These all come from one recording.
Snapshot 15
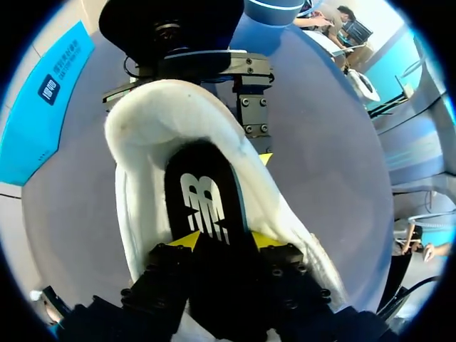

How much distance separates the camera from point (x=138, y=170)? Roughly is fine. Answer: 0.07 metres.
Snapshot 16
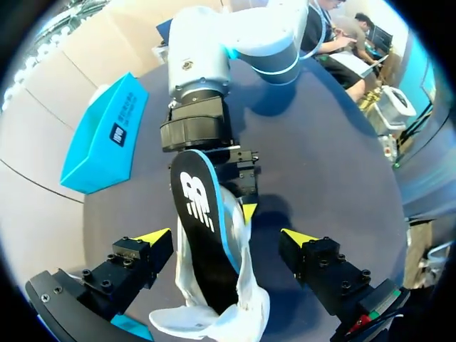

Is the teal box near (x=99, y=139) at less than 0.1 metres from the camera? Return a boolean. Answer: False
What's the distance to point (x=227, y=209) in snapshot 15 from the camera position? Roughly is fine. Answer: 0.10 metres.
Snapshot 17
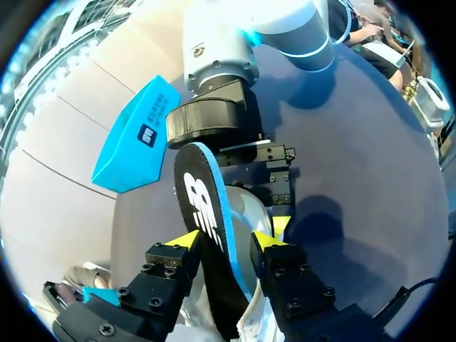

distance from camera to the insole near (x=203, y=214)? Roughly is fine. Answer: 0.10 metres.
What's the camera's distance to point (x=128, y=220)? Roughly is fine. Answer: 0.39 metres.
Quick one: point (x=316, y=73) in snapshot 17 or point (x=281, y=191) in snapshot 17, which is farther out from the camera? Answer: Point (x=316, y=73) in snapshot 17.
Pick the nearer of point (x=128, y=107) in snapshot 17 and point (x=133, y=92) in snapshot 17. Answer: Point (x=128, y=107) in snapshot 17.
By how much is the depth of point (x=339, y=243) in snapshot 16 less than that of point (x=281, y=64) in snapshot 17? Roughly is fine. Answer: 0.13 metres.
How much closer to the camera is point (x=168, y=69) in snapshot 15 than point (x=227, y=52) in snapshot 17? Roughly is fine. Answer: 0.05 metres.
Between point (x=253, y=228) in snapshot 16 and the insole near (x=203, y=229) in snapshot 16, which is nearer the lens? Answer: The insole near (x=203, y=229) in snapshot 16.
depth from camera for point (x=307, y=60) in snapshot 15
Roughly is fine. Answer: 0.22 metres.
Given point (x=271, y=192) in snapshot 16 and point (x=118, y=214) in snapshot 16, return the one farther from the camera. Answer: Point (x=118, y=214) in snapshot 16.
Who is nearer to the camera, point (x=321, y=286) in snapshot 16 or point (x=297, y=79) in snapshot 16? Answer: Point (x=321, y=286) in snapshot 16.
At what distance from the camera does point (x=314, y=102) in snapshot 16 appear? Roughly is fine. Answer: 0.29 metres.
